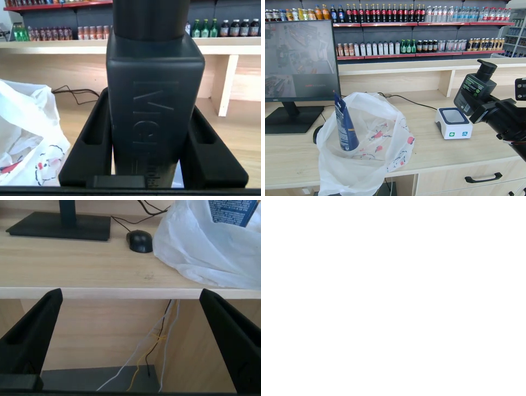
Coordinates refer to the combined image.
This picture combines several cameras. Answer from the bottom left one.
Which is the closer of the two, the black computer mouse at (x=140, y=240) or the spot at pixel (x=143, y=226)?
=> The black computer mouse at (x=140, y=240) is closer.
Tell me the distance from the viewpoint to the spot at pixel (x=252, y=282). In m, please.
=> Estimated at 0.264 m.
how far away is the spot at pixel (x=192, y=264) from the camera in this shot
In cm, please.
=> 29.6 cm, roughly.
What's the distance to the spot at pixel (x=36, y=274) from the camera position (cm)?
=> Around 25.8 cm.
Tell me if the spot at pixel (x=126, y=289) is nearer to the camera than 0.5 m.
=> Yes
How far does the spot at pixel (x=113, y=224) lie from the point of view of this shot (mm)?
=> Its depth is about 517 mm.
